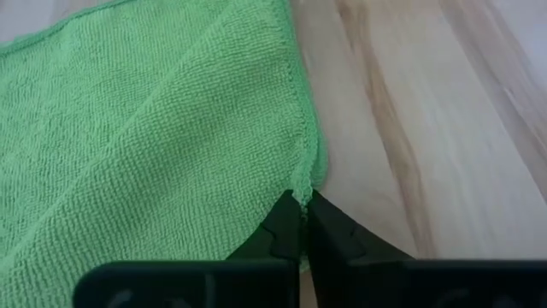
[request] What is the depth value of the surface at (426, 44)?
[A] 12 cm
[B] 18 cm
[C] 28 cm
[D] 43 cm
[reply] [A] 12 cm
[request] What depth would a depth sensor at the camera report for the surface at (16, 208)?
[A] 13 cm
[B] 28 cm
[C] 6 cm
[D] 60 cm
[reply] [A] 13 cm
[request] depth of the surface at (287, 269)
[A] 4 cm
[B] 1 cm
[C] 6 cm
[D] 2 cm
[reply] [A] 4 cm
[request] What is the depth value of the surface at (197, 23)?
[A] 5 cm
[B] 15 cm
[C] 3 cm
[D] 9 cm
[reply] [B] 15 cm
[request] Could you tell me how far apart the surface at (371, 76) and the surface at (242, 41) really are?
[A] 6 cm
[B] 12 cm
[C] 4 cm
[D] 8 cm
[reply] [A] 6 cm
